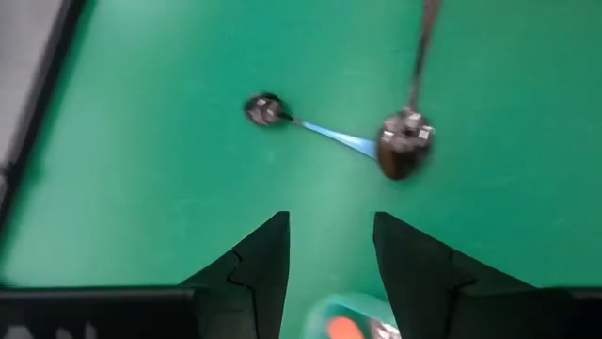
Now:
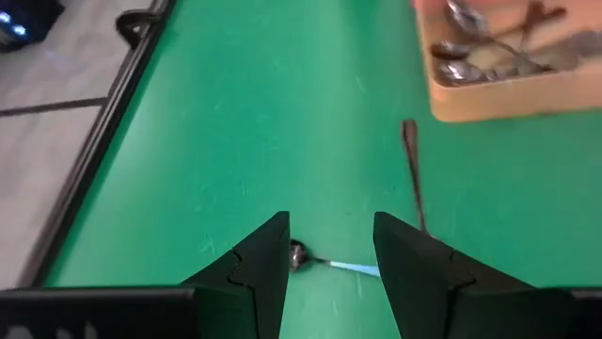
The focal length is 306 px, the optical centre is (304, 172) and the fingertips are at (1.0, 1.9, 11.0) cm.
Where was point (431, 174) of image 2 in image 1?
[443, 43]
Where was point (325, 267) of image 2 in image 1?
[299, 127]
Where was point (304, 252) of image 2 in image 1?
[282, 110]
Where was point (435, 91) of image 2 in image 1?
out of view
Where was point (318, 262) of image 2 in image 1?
[291, 119]
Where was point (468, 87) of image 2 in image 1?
out of view
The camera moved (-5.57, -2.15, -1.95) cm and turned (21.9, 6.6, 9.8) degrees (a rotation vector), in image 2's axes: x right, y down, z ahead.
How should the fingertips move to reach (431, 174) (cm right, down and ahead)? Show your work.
Same point in image 1: (443, 43)
Lens distortion: small
With the camera's turn undone = (443, 43) rotated by (-21.9, -6.6, -9.8) degrees = (381, 153)
Parallax in x = 381 - 431 = -50 px
Pixels from centre = 381 - 304 = 77 px
Depth = (focal length × move right - pixels from centre × move ahead) / parallax = (306 × (-5.57) - 77 × (-1.95)) / (-50) = (-1704.42 - (-150.15)) / (-50) = -1554.27 / (-50) = 31.1 cm
Right of the camera = (x - centre x) × depth / focal length = (431 - 304) × 31.1 / 306 = 12.9 cm
Down from the camera = (y - centre y) × depth / focal length = (174 - 172) × 31.1 / 306 = 0.2 cm
From the fingertips = (right, down, depth) - fingertips = (12.9, 0.2, 31.1) - (1.0, 1.9, 11.0) = (11.9, -1.7, 20.1) cm
Between the fingers? no
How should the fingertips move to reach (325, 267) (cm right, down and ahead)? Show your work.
Same point in image 1: (299, 127)
Lens distortion: small
With the camera's turn undone = (299, 127) rotated by (-21.9, -6.6, -9.8) degrees = (265, 250)
Parallax in x = 265 - 325 = -60 px
Pixels from centre = 265 - 304 = -39 px
Depth = (focal length × move right - pixels from centre × move ahead) / parallax = (306 × (-5.57) - (-39) × (-1.95)) / (-60) = (-1704.42 - 76.05) / (-60) = -1780.47 / (-60) = 29.7 cm
Right of the camera = (x - centre x) × depth / focal length = (325 - 304) × 29.7 / 306 = 2.0 cm
Down from the camera = (y - centre y) × depth / focal length = (267 - 172) × 29.7 / 306 = 9.2 cm
From the fingertips = (right, down, depth) - fingertips = (2.0, 9.2, 29.7) - (1.0, 1.9, 11.0) = (1.0, 7.3, 18.7) cm
Between the fingers? no
